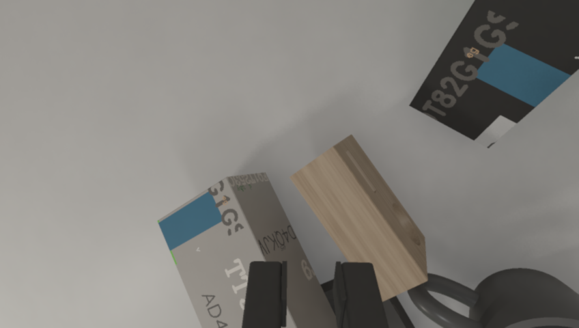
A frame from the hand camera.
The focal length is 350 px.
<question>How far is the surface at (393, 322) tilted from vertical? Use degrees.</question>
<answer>90</answer>
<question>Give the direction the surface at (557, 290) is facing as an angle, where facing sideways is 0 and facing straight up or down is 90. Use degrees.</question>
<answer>7</answer>
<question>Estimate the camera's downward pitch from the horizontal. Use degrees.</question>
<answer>68</answer>
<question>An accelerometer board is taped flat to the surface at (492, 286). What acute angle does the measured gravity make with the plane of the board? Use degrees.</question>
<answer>8</answer>
